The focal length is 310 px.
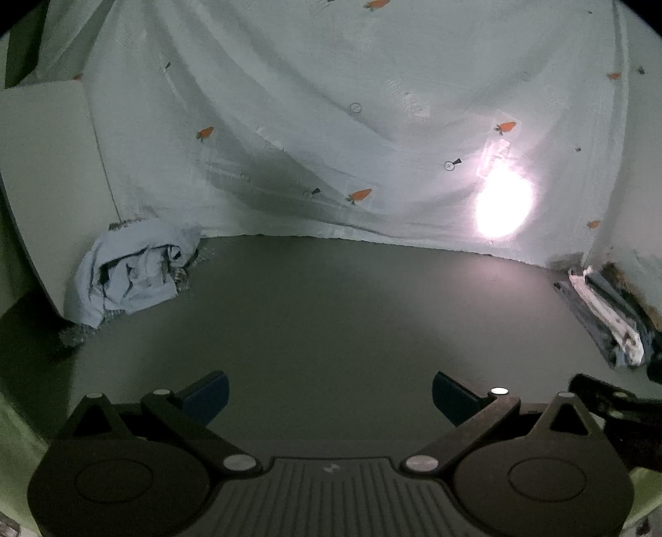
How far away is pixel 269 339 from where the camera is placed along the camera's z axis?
1.950ft

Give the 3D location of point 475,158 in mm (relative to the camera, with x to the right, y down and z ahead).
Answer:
(427, -410, 781)

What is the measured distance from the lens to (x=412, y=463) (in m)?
0.06

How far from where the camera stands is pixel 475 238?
923 millimetres

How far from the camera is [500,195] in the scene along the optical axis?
0.83 m

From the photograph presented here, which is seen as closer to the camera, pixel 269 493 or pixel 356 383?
pixel 269 493

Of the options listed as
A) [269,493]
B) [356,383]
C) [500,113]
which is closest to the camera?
[269,493]

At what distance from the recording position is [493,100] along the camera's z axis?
2.253 feet

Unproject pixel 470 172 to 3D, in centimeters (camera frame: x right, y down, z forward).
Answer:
(41.5, -37.2, 80.4)

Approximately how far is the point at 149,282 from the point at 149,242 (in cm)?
9.9

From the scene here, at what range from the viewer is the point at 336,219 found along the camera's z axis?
907 mm

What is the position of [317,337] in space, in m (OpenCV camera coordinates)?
(-0.020, 0.074, 0.606)

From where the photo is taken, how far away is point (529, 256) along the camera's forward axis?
0.94m

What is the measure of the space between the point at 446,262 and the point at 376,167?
345 mm

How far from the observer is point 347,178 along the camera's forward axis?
0.84 metres

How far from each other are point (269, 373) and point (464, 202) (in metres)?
0.74

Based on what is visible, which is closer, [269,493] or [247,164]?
[269,493]

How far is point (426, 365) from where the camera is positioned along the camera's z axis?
0.55 m

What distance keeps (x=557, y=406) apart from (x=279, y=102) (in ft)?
2.94

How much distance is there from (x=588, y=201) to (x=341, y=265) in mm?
927

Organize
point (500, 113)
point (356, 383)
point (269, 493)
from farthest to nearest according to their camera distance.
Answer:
point (500, 113) > point (356, 383) > point (269, 493)

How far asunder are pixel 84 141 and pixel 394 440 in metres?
1.08
